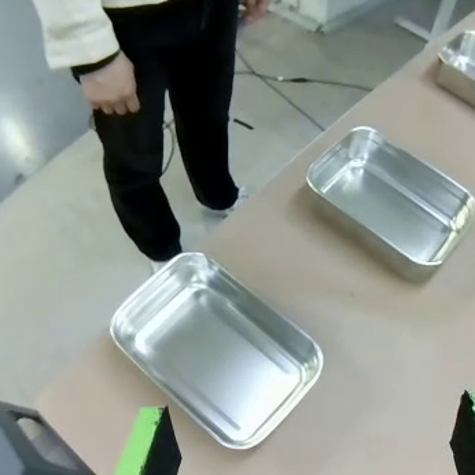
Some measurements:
Camera-to-container seen at column 394, row 202 range? Answer in inches. Roughly is fine. Use a full sentence. Answer: The depth at the container seen at column 394, row 202 is 24 inches.
How long does the container seen at column 394, row 202 measure from end to end? Answer in inches. Roughly is fine. Use a full sentence. Answer: The actual length of the container seen at column 394, row 202 is close to 7 inches.
